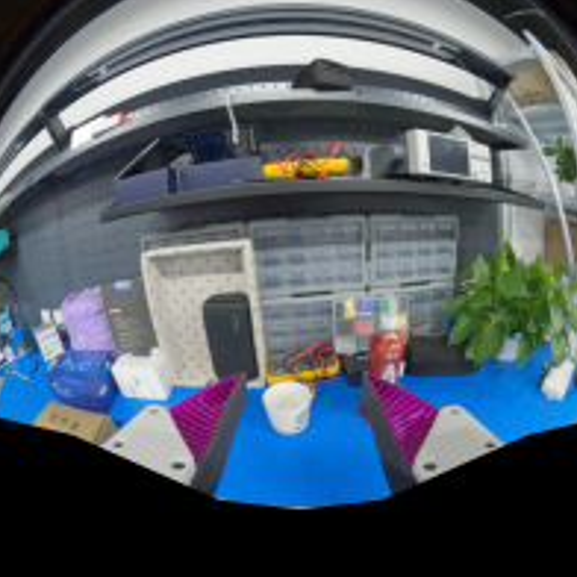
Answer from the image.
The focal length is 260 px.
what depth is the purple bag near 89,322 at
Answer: about 56.2 cm
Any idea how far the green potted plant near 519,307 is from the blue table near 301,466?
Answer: about 58.5 cm
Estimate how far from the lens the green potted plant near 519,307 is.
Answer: about 41.4 cm
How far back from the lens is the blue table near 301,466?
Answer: about 36.8 cm
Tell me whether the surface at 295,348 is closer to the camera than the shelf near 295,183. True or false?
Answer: false
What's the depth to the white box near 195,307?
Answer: about 61.5 cm
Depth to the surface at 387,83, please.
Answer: about 58.0 cm
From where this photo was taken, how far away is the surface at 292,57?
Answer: about 53.3 cm
